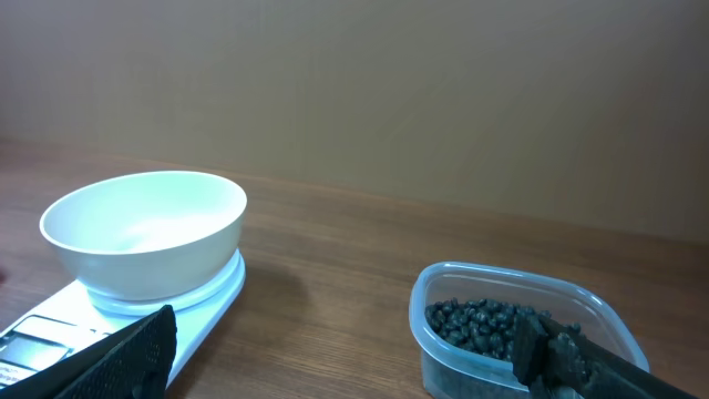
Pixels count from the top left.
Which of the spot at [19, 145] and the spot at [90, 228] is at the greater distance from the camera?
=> I'd go with the spot at [19, 145].
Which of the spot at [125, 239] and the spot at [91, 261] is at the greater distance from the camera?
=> I'd go with the spot at [125, 239].
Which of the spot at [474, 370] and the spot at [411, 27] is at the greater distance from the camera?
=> I'd go with the spot at [411, 27].
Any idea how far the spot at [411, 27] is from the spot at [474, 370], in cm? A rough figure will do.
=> Straight line: 46 centimeters.
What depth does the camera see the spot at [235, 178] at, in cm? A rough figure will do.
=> 66 centimeters.
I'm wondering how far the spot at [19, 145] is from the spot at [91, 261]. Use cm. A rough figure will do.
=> They're about 69 centimeters apart.
